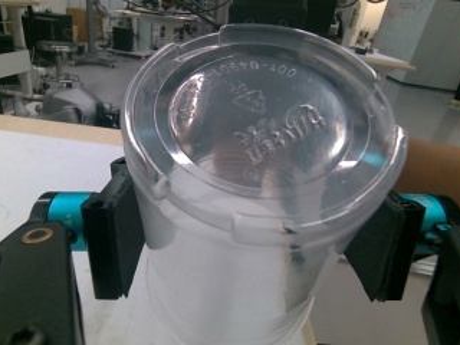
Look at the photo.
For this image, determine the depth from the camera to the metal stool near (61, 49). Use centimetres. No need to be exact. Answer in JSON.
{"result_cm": 265}
